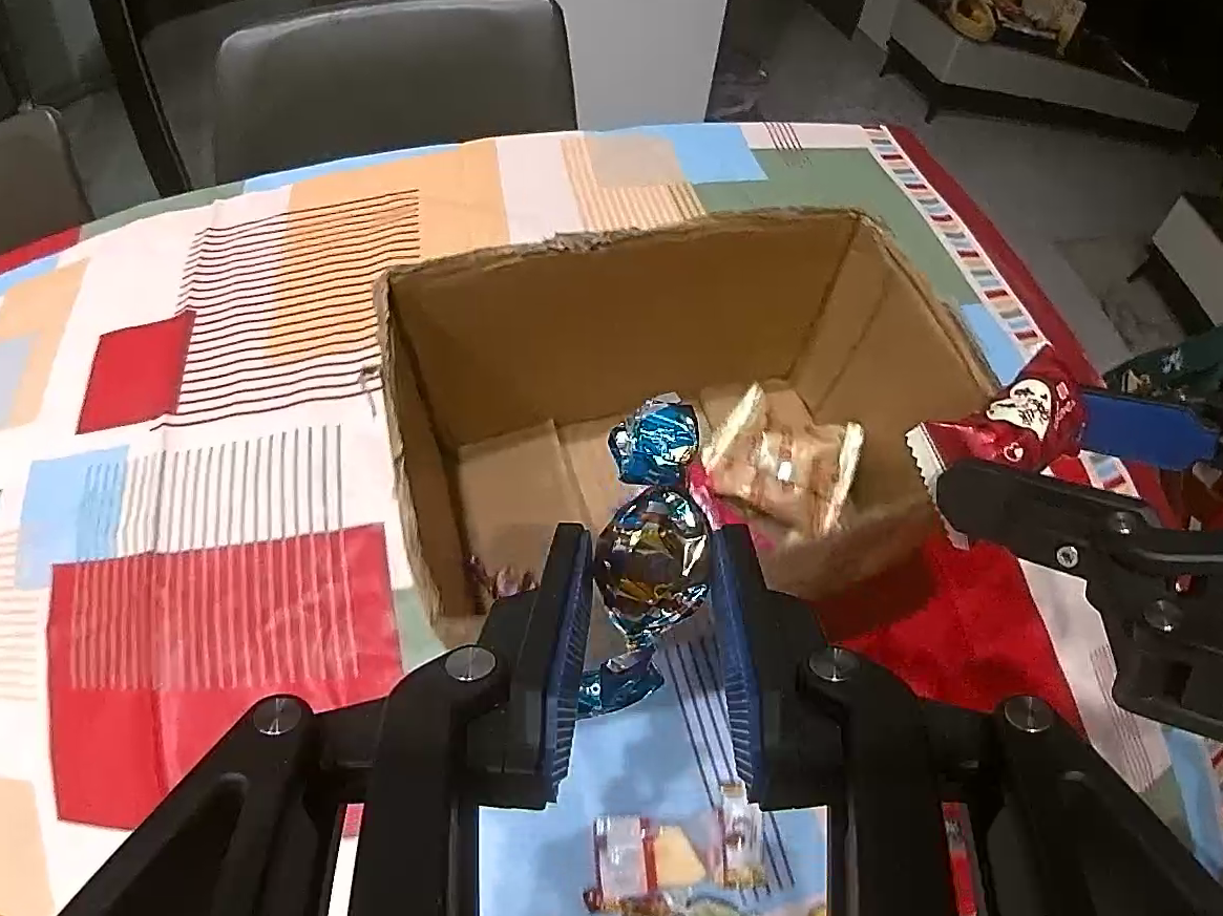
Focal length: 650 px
| the small sweet at pixel (x=655, y=442) grasp width (cm) | 1.7 |
| the cardboard box depth (from camera) (cm) | 30.7 |
| lens-to-small sweet at pixel (x=655, y=442) distance (cm) | 12.3 |
